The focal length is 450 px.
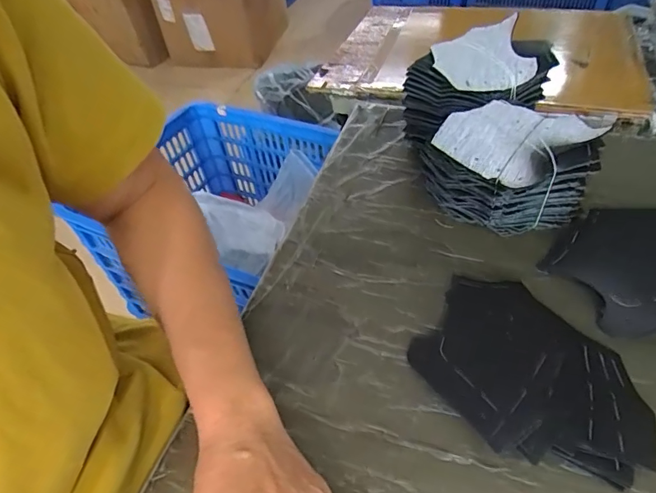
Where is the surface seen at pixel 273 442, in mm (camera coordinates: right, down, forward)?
(-34, 125, 280)

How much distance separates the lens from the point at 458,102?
1.466ft

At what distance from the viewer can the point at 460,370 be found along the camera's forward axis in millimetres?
323

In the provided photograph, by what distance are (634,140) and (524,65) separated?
182 millimetres

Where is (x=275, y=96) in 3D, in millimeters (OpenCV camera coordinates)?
(-126, -373, 1160)

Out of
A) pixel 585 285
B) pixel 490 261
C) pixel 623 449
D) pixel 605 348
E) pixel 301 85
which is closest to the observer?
pixel 623 449

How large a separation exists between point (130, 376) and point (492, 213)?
1.126 ft

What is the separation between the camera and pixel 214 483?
261mm

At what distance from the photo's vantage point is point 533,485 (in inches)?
11.02

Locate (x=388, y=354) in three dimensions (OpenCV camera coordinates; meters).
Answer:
(0.050, 0.089, 0.355)

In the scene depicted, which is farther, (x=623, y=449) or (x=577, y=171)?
(x=577, y=171)

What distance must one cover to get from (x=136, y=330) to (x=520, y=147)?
382mm

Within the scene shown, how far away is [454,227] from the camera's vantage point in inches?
17.42

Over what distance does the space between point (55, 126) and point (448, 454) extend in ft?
1.028

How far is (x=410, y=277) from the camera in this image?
405 mm

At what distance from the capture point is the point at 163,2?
2210 mm

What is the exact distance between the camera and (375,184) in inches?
19.66

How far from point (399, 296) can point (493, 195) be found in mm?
126

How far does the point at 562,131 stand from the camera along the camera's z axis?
15.41 inches

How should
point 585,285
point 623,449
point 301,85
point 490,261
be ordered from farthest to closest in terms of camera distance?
1. point 301,85
2. point 490,261
3. point 585,285
4. point 623,449

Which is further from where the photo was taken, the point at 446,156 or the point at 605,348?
the point at 446,156

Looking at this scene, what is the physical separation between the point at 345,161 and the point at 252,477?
0.362 m

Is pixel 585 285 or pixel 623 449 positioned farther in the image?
pixel 585 285
